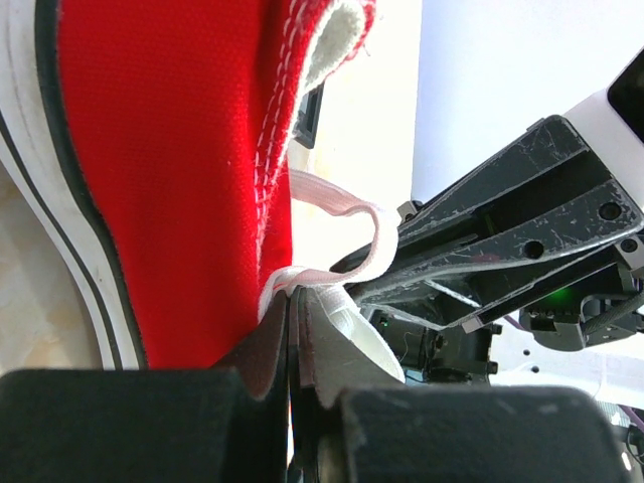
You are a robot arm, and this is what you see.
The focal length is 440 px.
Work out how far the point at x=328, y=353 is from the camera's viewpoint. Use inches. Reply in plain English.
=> The depth of the point at x=328, y=353 is 3.2 inches.
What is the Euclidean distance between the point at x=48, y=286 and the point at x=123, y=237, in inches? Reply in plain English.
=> The estimated distance from the point at x=123, y=237 to the point at x=48, y=286 is 2.1 inches.
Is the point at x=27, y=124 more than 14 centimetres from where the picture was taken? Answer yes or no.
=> no
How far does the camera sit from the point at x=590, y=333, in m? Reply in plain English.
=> The depth of the point at x=590, y=333 is 0.319 metres.
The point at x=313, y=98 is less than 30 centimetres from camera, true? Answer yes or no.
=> yes
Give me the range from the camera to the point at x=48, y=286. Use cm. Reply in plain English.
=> The estimated depth of the point at x=48, y=286 from the camera is 12.3 centimetres.
